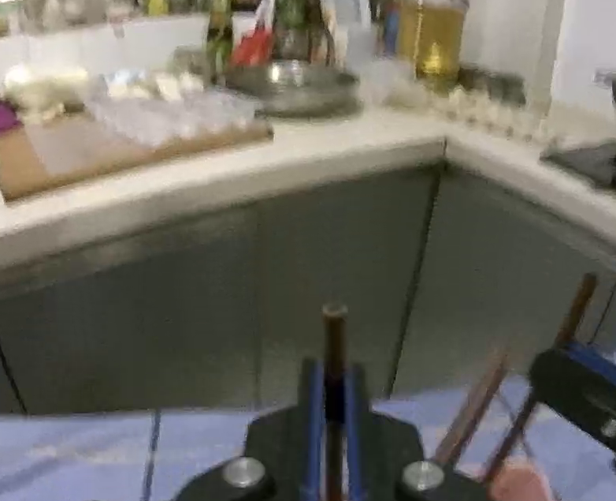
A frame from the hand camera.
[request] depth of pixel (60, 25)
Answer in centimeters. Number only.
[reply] 81.4
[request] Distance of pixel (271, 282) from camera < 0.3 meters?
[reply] no
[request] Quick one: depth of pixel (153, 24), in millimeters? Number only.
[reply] 925
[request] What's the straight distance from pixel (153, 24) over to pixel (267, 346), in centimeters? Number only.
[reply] 70.9
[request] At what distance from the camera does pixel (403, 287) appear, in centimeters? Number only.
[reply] 95.1
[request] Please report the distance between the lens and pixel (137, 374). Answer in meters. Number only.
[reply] 0.627
